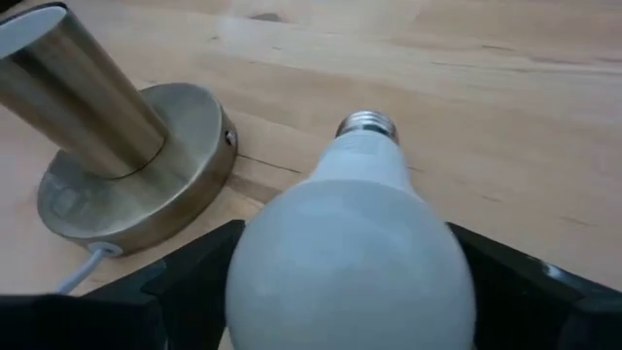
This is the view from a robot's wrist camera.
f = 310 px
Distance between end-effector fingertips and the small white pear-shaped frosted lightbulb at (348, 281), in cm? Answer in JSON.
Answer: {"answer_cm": 5.1}
